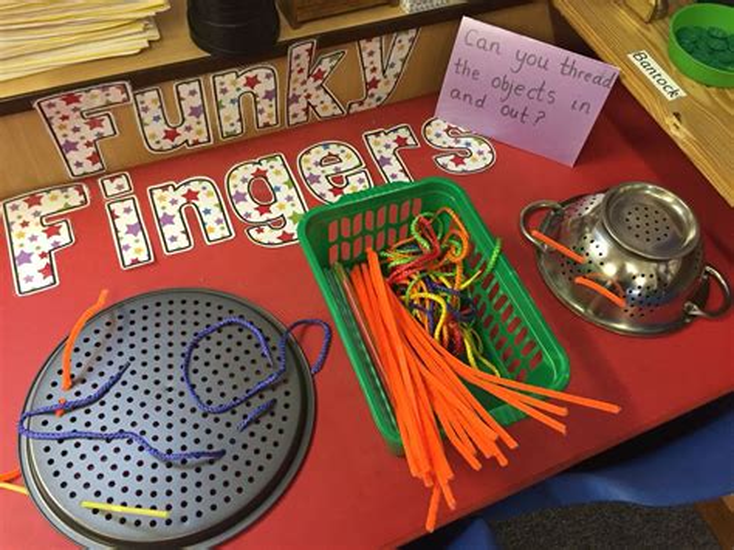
Tell me the distance from the camera to the point at (84, 85). (Unit: cm) Answer in a sentence.
The camera is 106.3cm from the point at (84, 85).
The point at (251, 367) — depth? (Unit: cm) Tell me briefly.
Close to 101.8cm.
What distance is the metal rim of colander near (665, 203) from the camera at? (Unit: cm) Tell me briefly.
Close to 108.9cm.
In the actual world, the metal rim of colander near (665, 203) is how far from the green plastic basket near (491, 290)? (Unit: cm) Answer in a sentence.
It comes to 21.0cm.
How far back from the lens is the colander handle near (527, 216)? (Unit: cm) Answer in a sentence.
It's about 116.3cm away.
